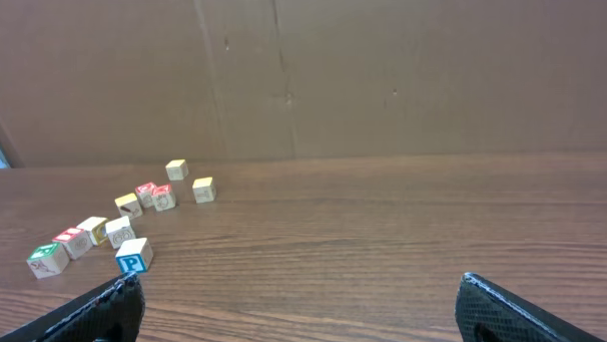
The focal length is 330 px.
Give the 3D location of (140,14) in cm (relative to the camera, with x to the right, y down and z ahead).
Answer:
(-30.5, -29.3, 59.8)

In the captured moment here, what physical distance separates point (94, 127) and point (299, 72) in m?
0.52

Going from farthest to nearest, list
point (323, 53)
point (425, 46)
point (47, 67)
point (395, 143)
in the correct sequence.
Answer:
point (47, 67), point (395, 143), point (323, 53), point (425, 46)

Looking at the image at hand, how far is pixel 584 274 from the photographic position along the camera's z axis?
1.030 feet

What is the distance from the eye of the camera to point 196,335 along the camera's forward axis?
0.30 m

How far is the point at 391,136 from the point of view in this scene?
0.60 meters

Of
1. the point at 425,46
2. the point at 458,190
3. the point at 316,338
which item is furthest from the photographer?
the point at 425,46

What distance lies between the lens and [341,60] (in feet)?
1.82

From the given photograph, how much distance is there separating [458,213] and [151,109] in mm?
616

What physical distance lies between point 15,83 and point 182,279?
2.449ft

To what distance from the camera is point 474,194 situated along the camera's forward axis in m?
0.46

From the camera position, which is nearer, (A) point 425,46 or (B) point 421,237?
(B) point 421,237

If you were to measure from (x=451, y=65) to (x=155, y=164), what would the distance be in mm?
624

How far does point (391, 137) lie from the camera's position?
23.54 inches

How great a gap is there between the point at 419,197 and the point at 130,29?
1.990 feet

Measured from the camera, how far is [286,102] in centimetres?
61.0

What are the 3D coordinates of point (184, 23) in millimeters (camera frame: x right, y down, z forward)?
(-216, -269, 586)

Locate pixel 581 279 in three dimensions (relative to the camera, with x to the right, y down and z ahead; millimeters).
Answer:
(263, 102, 310)

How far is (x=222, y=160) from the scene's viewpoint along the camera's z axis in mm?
700

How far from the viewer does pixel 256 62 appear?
58.8 cm

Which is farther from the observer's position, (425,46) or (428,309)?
(425,46)

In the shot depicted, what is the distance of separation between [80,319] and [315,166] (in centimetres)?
54.7

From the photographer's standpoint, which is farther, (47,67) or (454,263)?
(47,67)
